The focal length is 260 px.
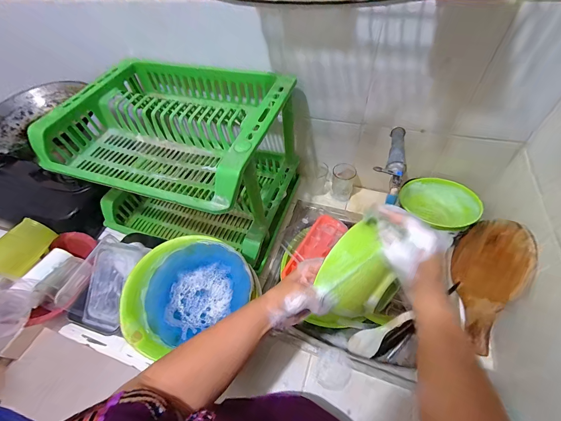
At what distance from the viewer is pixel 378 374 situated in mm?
512

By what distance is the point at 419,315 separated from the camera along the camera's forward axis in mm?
324

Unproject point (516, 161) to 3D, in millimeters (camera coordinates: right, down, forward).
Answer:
(521, -108, 571)

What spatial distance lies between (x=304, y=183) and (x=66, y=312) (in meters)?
0.672

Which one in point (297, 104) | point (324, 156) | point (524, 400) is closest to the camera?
point (524, 400)

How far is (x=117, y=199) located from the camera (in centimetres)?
72.9

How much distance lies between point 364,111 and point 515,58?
0.892 ft

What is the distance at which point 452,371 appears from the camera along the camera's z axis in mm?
276

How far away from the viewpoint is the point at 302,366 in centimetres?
52.9

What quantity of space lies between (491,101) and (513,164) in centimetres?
16.2

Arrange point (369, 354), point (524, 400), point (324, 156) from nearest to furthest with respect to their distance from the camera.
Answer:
point (524, 400) < point (369, 354) < point (324, 156)

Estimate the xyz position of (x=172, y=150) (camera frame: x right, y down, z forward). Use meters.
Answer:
(-0.252, -0.139, 0.603)

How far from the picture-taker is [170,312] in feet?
1.546

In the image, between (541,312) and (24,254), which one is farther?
(24,254)

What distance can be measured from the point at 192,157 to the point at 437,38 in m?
0.536

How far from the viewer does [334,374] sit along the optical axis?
51.5 cm

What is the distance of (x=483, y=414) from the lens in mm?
244

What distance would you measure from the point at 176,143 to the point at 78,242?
39.8cm

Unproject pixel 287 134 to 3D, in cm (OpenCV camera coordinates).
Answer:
(1.8, -19.5, 66.7)

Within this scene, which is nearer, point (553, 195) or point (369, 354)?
point (553, 195)

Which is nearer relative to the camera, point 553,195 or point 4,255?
point 553,195

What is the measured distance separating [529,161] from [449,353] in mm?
480

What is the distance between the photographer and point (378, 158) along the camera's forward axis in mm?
693
